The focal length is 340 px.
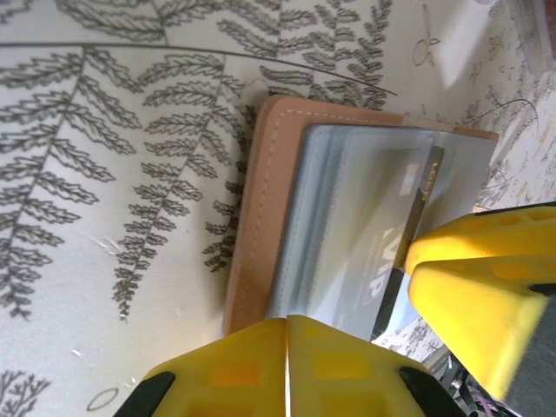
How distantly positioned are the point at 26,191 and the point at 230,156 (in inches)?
1.47

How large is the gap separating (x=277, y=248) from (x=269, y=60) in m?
0.04

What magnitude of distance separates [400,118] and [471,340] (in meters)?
0.07

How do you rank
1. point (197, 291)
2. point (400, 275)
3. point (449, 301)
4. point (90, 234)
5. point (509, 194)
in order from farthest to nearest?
point (509, 194)
point (400, 275)
point (449, 301)
point (197, 291)
point (90, 234)

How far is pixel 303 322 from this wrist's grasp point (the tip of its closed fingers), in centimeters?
1.2

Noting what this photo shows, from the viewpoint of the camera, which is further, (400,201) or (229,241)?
(400,201)

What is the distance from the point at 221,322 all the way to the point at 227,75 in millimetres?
63

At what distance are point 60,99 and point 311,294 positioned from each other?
0.08 m

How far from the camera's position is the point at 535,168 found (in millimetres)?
300

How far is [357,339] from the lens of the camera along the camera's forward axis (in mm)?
75

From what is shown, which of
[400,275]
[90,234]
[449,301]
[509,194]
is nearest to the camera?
[90,234]

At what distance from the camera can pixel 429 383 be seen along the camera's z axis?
5.8 centimetres

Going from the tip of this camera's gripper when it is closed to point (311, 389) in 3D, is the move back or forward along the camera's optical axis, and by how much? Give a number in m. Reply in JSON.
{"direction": "back", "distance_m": 0.036}

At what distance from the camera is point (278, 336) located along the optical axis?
0.255 ft

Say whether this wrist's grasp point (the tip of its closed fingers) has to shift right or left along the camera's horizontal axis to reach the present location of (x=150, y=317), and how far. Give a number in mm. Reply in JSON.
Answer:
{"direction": "left", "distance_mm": 31}

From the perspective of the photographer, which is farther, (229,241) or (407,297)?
(407,297)

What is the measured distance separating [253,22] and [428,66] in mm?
77

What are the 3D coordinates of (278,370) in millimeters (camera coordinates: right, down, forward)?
(0, 30, 64)

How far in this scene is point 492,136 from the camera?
0.17 metres

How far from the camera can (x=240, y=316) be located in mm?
87

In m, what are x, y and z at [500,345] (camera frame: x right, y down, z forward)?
(0.060, 0.037, 0.092)

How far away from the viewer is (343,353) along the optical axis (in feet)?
0.23

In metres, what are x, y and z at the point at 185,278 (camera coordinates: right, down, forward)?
(-0.022, 0.016, 0.078)

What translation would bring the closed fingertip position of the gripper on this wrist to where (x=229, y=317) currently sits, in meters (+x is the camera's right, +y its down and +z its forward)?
(-0.015, -0.007, -0.008)

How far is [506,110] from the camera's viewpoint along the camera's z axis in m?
0.19

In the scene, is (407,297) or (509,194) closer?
(407,297)

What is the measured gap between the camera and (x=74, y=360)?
2.62 inches
